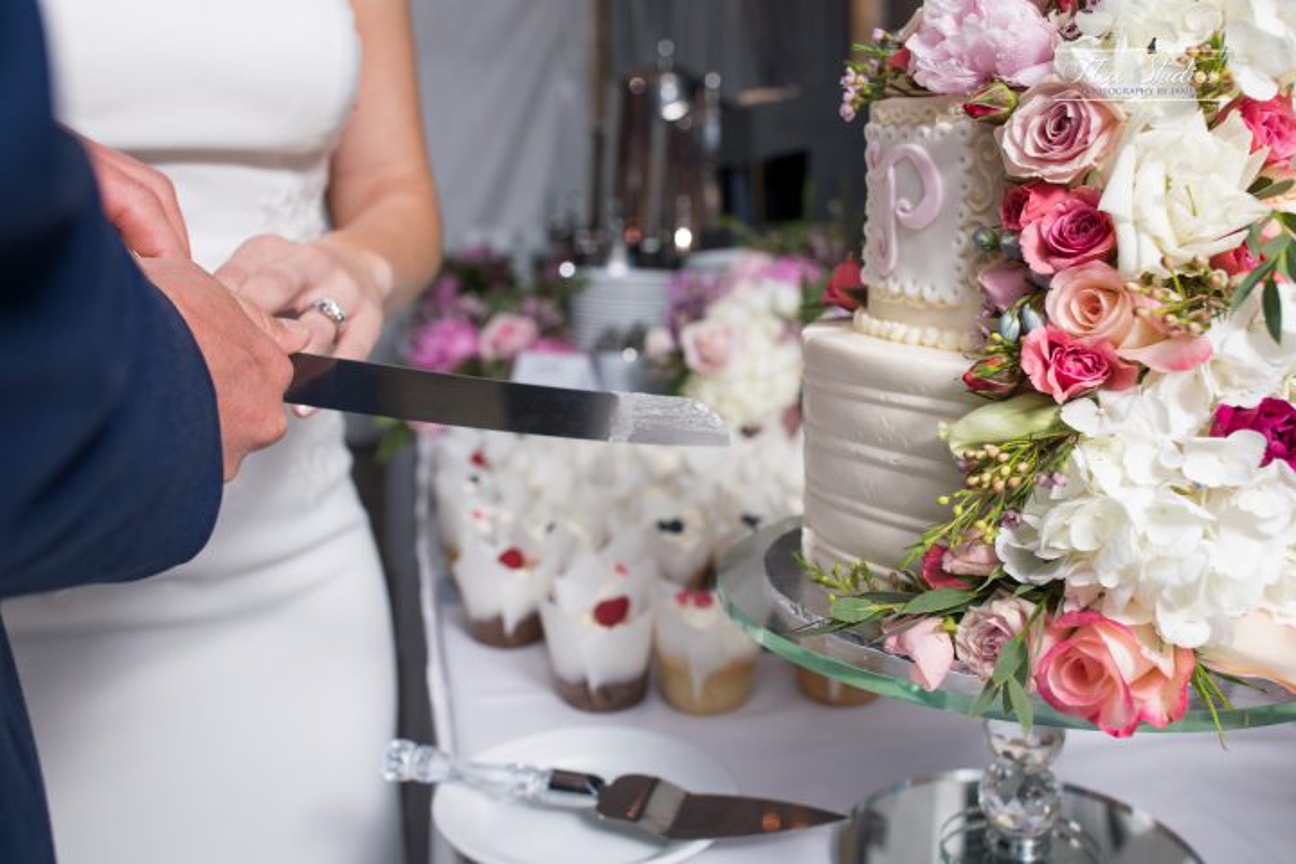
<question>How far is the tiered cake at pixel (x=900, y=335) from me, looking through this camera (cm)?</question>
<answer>87.7</answer>
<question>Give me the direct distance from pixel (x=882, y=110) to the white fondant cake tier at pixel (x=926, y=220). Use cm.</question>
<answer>6.5</answer>
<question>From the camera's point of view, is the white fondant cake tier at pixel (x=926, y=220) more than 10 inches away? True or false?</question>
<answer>True</answer>
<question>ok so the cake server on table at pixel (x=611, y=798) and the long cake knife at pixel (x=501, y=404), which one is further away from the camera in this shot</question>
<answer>cake server on table</answer>
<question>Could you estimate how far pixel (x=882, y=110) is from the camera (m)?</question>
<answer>0.877</answer>
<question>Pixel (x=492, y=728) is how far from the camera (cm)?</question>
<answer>111.7</answer>
